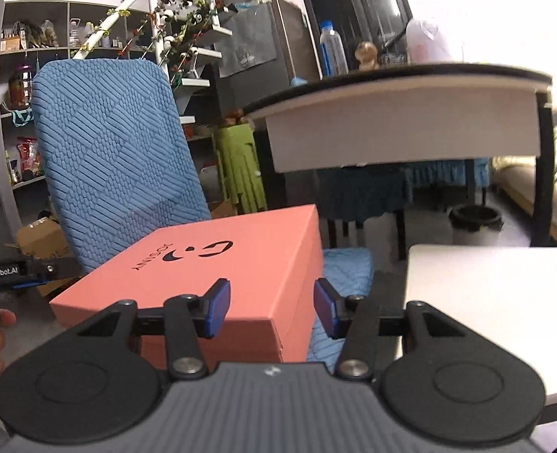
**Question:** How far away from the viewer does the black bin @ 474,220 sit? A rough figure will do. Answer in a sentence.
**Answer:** The camera sees the black bin @ 474,220 at a depth of 86 cm.

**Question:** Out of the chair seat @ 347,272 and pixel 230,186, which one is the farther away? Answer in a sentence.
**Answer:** Of the chair seat @ 347,272 and pixel 230,186, the one with the larger depth is pixel 230,186.

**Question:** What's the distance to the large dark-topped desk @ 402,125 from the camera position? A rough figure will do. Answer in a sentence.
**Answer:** In camera coordinates, the large dark-topped desk @ 402,125 has a depth of 53 cm.

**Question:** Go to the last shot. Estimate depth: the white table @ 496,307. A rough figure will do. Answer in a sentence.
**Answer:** The camera is separated from the white table @ 496,307 by 25 cm.

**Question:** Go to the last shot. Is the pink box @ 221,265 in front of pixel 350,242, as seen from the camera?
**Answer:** Yep

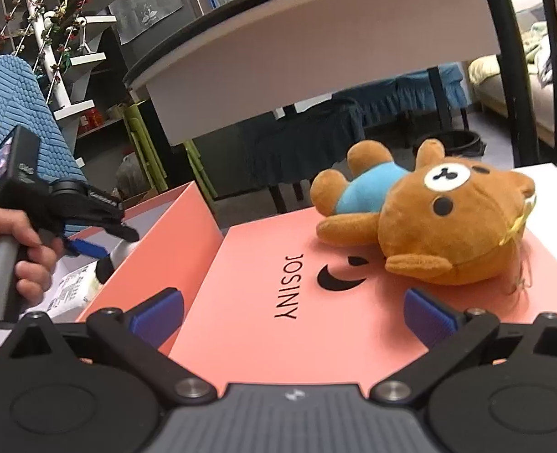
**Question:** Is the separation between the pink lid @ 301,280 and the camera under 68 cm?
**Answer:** Yep

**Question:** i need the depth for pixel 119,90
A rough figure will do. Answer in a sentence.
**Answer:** The estimated depth of pixel 119,90 from the camera is 222 cm.

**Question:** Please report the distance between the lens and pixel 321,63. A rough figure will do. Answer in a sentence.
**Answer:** As far as I can tell, pixel 321,63 is 52 cm from the camera.

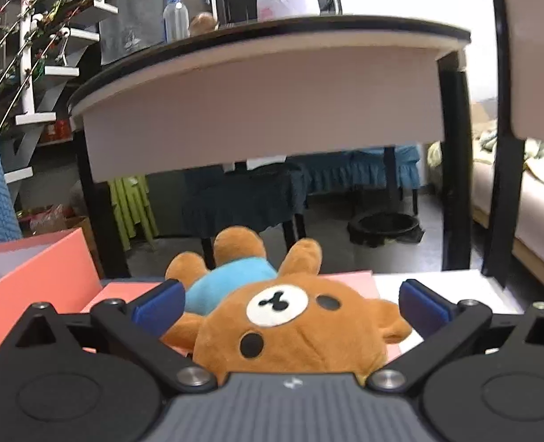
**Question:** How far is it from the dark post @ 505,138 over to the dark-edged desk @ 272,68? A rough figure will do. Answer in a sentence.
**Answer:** The real-world distance between the dark post @ 505,138 and the dark-edged desk @ 272,68 is approximately 34 cm.

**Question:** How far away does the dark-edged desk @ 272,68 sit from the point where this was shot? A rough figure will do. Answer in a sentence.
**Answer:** The estimated depth of the dark-edged desk @ 272,68 from the camera is 46 cm.

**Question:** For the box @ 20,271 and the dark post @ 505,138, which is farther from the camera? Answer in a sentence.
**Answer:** Given the box @ 20,271 and the dark post @ 505,138, the farther one from the lens is the dark post.

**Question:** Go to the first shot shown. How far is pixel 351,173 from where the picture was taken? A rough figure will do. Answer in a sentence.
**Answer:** Measured from the camera, pixel 351,173 is 128 cm away.

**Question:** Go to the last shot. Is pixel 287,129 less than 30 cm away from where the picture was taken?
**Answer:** Nope

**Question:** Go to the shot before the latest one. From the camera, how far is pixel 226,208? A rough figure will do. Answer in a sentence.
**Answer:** From the lens, pixel 226,208 is about 200 cm away.

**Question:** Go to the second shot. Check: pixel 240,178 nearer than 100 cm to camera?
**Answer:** Nope

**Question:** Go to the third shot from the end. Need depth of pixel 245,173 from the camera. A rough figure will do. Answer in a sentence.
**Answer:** Pixel 245,173 sits 190 cm from the camera.

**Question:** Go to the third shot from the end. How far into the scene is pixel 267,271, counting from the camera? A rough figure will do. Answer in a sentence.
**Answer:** Seen from the camera, pixel 267,271 lies at a depth of 27 cm.

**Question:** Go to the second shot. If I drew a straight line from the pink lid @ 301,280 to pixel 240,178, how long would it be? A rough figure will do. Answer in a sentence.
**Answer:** The distance from the pink lid @ 301,280 to pixel 240,178 is 181 cm.

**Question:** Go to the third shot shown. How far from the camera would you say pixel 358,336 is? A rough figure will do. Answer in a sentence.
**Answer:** The camera is separated from pixel 358,336 by 16 cm.

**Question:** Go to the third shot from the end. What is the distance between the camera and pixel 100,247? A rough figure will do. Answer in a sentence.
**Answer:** The camera sees pixel 100,247 at a depth of 42 cm.

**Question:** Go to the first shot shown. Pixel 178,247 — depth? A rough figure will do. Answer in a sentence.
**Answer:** Pixel 178,247 lies at roughly 40 cm from the camera.

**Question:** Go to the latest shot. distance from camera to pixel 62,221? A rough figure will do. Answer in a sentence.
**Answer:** The z-distance from the camera to pixel 62,221 is 140 cm.

